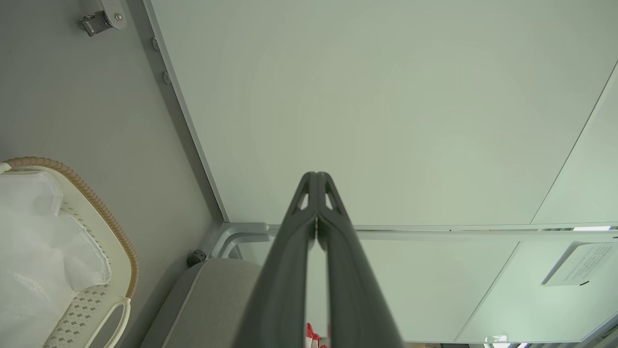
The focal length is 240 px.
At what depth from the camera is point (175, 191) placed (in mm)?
742

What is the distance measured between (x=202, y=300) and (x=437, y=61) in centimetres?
85.6

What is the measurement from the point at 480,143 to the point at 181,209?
0.92 meters

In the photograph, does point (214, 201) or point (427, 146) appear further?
point (214, 201)

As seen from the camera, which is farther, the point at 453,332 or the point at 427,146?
the point at 453,332

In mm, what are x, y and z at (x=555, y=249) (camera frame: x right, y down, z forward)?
(884, 299, 798)

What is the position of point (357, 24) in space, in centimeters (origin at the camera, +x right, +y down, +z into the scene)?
(10.9, -32.5, 53.5)

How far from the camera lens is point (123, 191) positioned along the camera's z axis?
21.84 inches

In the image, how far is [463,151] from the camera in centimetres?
65.5

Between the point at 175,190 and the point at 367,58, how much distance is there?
679 millimetres

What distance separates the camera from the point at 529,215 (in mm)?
758

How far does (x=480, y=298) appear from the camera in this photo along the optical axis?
101.4cm

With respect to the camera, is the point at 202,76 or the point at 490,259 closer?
the point at 202,76

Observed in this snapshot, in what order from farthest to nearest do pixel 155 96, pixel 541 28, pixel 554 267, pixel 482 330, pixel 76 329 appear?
pixel 482 330 → pixel 554 267 → pixel 155 96 → pixel 541 28 → pixel 76 329

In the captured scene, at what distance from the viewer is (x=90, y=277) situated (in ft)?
1.32

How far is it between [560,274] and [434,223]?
58.9 centimetres

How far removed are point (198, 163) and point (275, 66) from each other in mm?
484

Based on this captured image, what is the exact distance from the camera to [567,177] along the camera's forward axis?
25.68 inches

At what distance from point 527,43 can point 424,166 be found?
37.0cm

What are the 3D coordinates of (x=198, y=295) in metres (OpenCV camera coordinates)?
(-0.310, 0.361, 0.647)

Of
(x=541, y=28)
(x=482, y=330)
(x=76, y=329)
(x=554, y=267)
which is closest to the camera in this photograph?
(x=76, y=329)

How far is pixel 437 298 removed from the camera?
103.6cm

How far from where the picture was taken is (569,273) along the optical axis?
2.806ft
